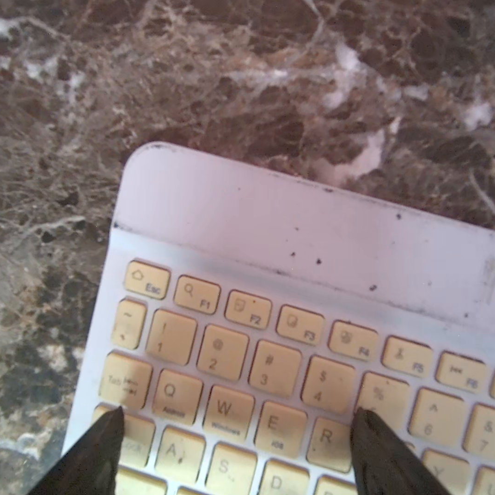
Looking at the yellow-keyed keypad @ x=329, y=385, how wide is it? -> Roughly 1.6 centimeters.
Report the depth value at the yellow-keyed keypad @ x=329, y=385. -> Roughly 9.9 centimeters.
